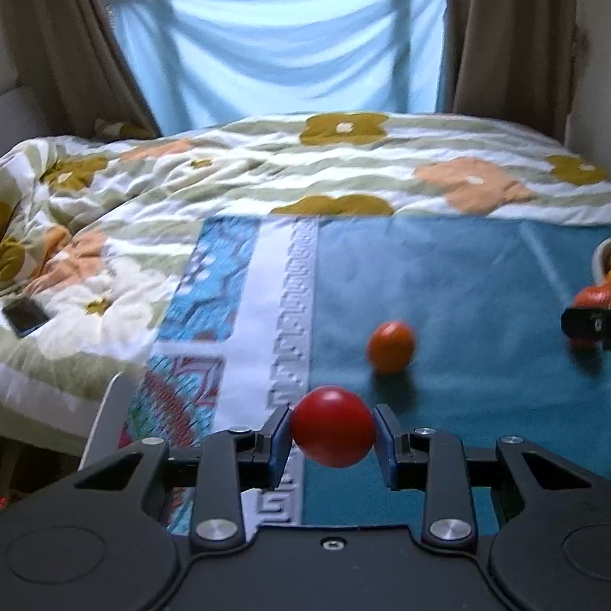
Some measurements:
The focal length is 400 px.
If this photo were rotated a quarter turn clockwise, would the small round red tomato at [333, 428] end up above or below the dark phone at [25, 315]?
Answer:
below
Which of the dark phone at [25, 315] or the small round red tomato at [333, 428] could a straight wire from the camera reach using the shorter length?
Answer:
the small round red tomato
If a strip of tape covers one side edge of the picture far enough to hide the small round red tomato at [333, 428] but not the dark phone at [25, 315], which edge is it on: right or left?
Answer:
right
